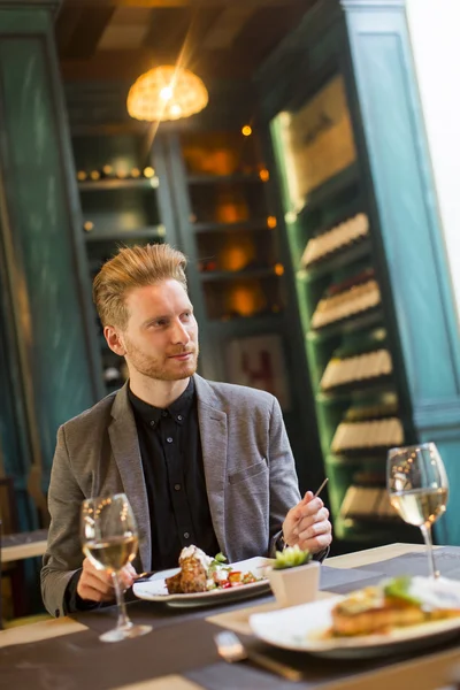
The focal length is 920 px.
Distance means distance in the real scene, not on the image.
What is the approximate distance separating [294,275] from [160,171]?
1.20 metres

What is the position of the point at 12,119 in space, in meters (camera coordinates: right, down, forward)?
(-1.26, -1.31, 5.32)

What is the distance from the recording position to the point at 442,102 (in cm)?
556

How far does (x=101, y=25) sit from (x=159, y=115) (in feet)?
3.05

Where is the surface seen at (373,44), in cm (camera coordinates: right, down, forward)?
(86, -181, 553)

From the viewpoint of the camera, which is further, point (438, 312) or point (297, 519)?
point (438, 312)

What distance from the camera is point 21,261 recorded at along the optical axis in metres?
5.23

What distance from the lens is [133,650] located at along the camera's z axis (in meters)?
1.30

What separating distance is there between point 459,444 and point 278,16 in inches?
129

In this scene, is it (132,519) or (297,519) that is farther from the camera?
(297,519)

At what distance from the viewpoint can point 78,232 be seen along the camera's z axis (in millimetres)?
5348

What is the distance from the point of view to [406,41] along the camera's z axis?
562 cm

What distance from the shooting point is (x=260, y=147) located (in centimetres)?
688

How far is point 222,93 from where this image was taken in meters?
6.83

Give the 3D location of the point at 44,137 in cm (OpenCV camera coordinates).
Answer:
(-108, -121, 538)

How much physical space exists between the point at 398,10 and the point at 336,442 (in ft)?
9.21

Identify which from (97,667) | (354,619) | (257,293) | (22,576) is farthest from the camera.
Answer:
(257,293)

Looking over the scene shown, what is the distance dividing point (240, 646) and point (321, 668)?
155 mm

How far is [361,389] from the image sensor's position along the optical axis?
584 cm

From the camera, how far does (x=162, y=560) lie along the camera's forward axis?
6.84ft

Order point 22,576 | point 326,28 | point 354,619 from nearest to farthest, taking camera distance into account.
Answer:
point 354,619 → point 22,576 → point 326,28

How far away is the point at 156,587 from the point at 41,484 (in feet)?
12.2
